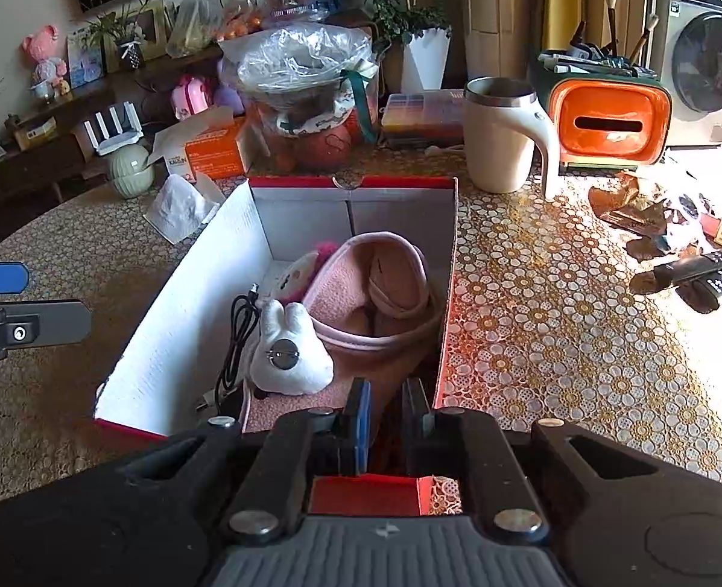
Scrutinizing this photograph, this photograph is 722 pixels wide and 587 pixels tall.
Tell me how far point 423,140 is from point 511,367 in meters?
0.399

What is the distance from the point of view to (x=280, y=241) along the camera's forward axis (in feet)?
1.534

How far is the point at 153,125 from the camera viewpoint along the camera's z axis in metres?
1.806

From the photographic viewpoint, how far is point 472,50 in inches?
63.02

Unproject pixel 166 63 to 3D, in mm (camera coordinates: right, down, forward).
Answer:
(-797, -912, 1522)

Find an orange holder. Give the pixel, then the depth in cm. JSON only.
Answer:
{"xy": [608, 126], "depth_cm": 49.3}

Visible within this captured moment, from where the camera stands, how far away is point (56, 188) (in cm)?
174.2

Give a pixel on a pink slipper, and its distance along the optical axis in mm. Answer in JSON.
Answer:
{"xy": [385, 277], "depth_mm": 323}

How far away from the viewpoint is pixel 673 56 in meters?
1.252

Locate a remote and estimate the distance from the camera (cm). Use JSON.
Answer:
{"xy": [716, 271], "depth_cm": 36.5}

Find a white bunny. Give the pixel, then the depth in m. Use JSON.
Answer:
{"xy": [288, 356], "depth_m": 0.252}

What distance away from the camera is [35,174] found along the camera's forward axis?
1640mm

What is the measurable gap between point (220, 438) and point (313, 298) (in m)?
0.234

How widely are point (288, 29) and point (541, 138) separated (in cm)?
34.6

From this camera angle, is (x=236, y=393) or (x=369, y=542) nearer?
(x=369, y=542)

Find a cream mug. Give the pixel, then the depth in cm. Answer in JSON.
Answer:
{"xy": [499, 145], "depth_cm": 48.3}

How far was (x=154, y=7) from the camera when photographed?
153.0cm

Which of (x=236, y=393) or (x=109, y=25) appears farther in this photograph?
(x=109, y=25)

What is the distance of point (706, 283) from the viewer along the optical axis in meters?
0.359

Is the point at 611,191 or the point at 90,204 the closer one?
the point at 611,191

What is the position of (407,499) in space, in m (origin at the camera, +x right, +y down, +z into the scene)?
(0.021, 0.100, 0.202)

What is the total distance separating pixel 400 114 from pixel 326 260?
16.00 inches
